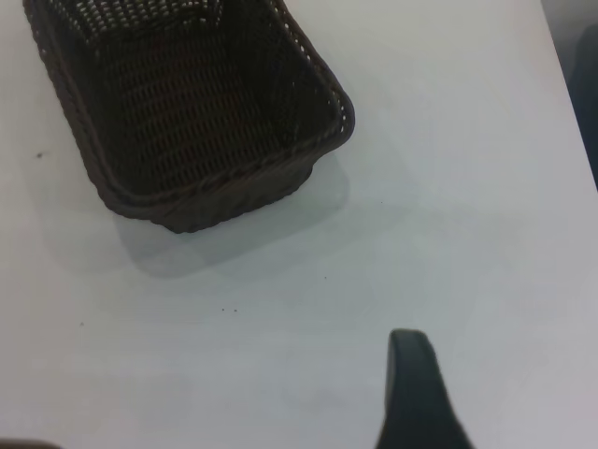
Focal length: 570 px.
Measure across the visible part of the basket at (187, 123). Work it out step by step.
Real span ≈ 19.5 cm
Edges: (72, 132), (307, 37)
Apparent span = √((307 - 72)² + (132 - 37)²) = 253 px
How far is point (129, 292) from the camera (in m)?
0.455
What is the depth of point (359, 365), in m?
0.436
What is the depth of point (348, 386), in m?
0.427
